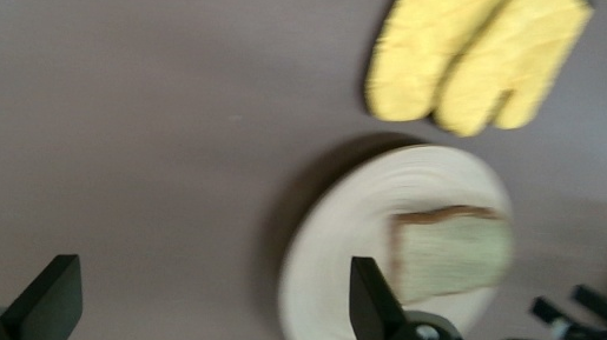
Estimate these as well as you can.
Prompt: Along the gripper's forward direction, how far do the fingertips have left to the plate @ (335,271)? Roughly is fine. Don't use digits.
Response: Thirty-four centimetres

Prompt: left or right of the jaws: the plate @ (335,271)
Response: Right

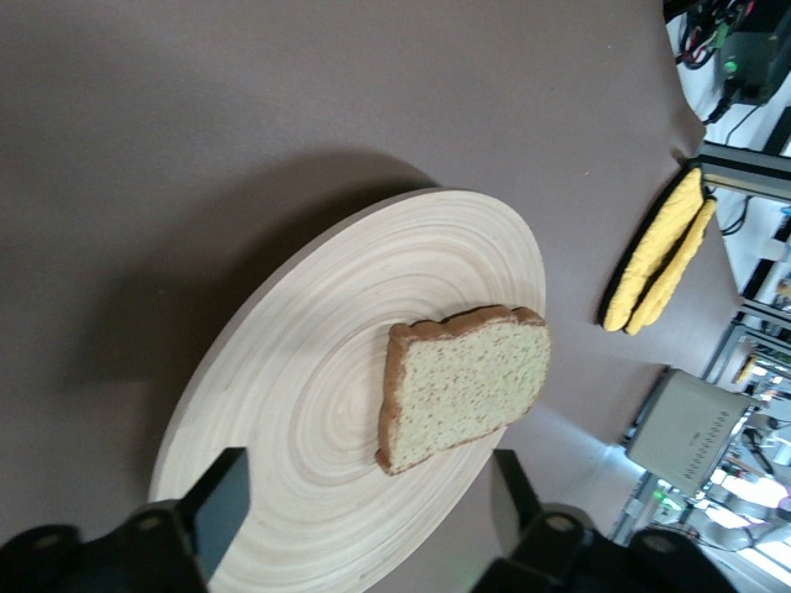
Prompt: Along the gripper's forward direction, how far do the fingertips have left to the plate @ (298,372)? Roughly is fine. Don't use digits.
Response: Ten centimetres

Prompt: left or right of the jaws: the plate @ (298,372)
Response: Left

